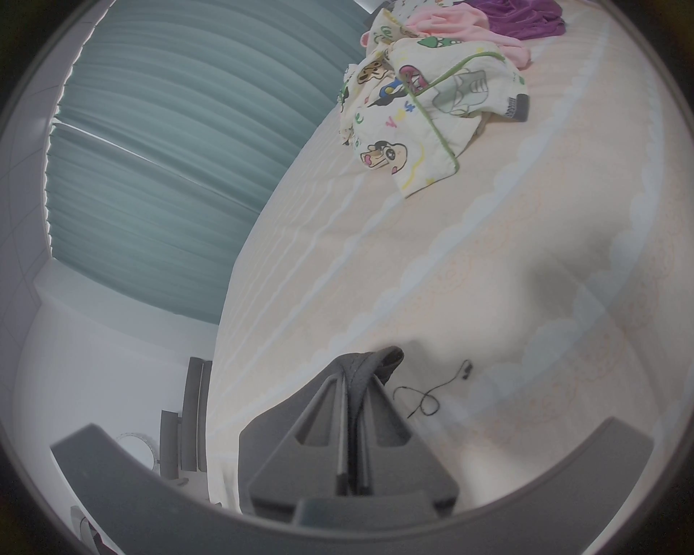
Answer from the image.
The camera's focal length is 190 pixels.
**what depth is the surface at [484, 172] at
Options: 9.7 cm | 6.8 cm**
9.7 cm

**Work out how much farther the surface at [192, 266] lies from the camera than the surface at [306, 213] does.
Options: 53.8 cm | 11.6 cm | 25.0 cm | 116.0 cm**
116.0 cm

**Estimate the true distance between the surface at [482, 292] and the surface at [236, 275].
Options: 186.4 cm | 105.2 cm**
105.2 cm

**How far off is the surface at [321, 200] from whoever took this picture?
Options: 29.5 cm | 16.4 cm | 9.1 cm**
29.5 cm

**Depth of the surface at [257, 409] from the viewer?
Options: 22.3 cm | 40.4 cm | 12.3 cm | 73.0 cm**
22.3 cm

**Which is the far one, the surface at [482, 292] or the surface at [236, 275]?
Options: the surface at [482, 292] | the surface at [236, 275]**
the surface at [236, 275]

